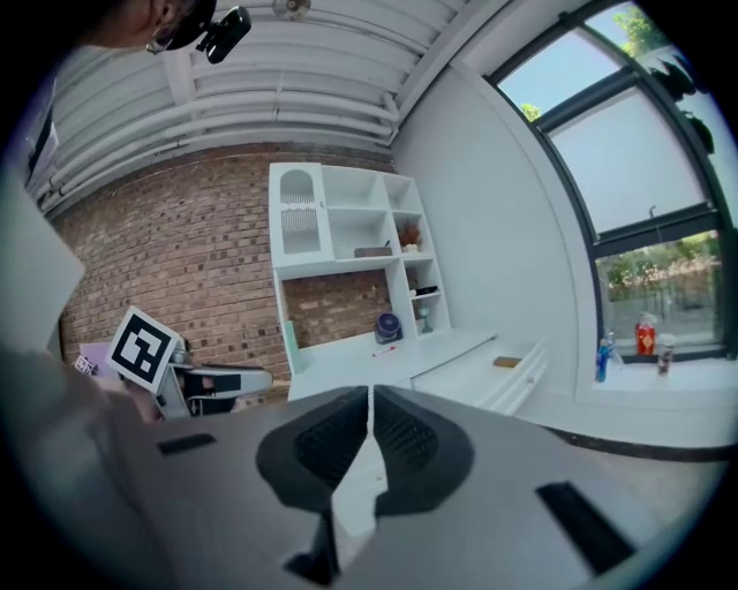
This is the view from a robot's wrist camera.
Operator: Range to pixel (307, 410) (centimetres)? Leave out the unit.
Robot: 6.8
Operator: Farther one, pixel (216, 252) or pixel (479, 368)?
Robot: pixel (216, 252)
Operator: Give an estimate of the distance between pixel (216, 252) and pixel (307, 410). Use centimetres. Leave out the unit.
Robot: 128.8
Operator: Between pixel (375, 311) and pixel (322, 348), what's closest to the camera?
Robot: pixel (322, 348)
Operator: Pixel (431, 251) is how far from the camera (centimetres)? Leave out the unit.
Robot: 112.6
